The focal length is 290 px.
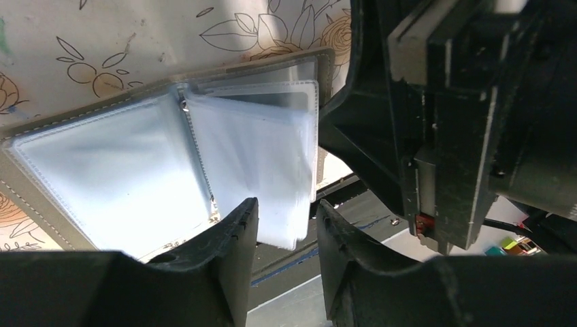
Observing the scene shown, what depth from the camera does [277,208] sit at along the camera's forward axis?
179 millimetres

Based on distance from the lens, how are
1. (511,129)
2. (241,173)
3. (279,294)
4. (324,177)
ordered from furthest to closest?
1. (279,294)
2. (324,177)
3. (241,173)
4. (511,129)

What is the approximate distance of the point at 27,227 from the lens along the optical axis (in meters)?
0.155

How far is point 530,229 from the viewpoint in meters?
0.262

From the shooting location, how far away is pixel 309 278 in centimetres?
34.3

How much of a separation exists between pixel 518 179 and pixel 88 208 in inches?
6.55

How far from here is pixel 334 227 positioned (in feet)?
0.331

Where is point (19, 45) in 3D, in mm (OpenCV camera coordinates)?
(-97, -43, 104)

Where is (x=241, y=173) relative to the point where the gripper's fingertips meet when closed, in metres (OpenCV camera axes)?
(-0.025, -0.015, 0.014)

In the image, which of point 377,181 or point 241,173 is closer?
point 377,181

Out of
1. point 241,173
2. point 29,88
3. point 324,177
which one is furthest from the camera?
point 324,177

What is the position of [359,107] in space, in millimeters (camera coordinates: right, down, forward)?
(29, -24, 121)

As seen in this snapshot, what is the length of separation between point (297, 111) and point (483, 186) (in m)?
0.090

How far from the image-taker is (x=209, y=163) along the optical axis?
6.34 inches

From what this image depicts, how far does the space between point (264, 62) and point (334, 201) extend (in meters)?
0.152

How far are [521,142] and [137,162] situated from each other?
0.145m

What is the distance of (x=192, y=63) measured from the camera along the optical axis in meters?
0.132

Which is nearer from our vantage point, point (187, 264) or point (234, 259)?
point (187, 264)

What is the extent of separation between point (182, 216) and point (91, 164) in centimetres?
6.3

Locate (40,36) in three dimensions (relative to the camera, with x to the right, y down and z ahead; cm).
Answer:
(-9.0, -4.7, 10.5)

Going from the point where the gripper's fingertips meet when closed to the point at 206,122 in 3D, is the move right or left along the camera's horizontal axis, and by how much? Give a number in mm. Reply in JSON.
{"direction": "left", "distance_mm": 38}

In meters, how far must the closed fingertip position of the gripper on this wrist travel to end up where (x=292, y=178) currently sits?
0.018

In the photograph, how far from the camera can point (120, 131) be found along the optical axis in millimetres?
125

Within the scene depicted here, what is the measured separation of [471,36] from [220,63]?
112mm

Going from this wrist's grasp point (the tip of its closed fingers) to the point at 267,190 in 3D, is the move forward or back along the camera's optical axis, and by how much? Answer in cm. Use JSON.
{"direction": "forward", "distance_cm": 2.0}

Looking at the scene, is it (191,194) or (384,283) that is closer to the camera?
(384,283)

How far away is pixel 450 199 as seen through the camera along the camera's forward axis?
0.082 meters
